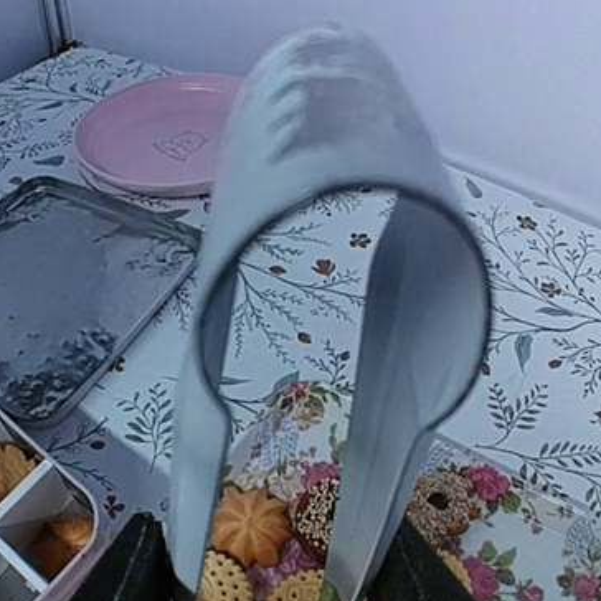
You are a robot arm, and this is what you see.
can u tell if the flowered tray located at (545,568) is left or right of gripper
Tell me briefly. Right, that's it.
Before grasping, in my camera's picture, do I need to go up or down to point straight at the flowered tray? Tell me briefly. That's a move down.
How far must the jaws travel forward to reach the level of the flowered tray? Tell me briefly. Still 0.071 m.
